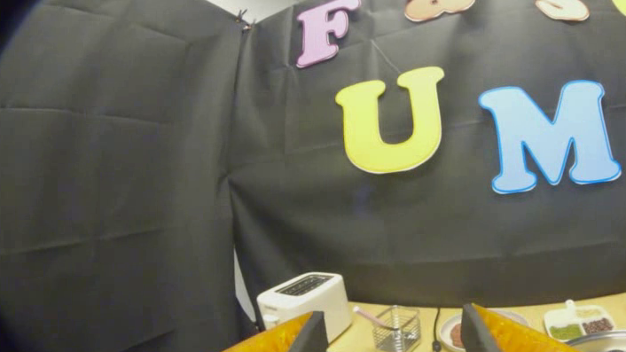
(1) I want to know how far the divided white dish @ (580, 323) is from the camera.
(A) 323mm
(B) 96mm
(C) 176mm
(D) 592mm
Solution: (A)
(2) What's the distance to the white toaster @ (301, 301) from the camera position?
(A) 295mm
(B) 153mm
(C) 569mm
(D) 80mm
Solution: (C)
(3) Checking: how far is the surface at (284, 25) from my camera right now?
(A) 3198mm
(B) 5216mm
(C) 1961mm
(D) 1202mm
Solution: (D)
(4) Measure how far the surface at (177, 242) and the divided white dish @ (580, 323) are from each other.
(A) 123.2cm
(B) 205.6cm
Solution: (A)
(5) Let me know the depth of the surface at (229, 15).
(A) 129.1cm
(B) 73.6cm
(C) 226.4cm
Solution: (A)
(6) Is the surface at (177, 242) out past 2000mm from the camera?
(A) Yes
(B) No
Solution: (B)
